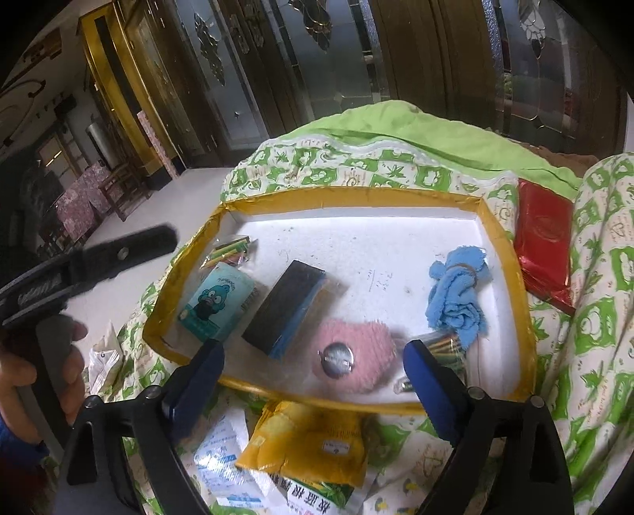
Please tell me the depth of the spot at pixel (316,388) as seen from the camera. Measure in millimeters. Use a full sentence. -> The camera sees the spot at pixel (316,388) at a depth of 160 millimeters.
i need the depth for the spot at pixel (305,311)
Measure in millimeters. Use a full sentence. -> From the lens, the spot at pixel (305,311) is about 179 millimeters away.
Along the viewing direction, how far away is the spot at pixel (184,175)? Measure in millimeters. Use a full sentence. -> The spot at pixel (184,175) has a depth from the camera of 2104 millimeters.
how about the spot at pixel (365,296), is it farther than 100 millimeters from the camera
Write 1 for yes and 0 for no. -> 1
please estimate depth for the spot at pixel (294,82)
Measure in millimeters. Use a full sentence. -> The image puts the spot at pixel (294,82) at a depth of 925 millimeters.
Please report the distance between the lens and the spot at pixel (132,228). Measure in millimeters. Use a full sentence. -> The distance from the camera to the spot at pixel (132,228) is 1733 millimeters.
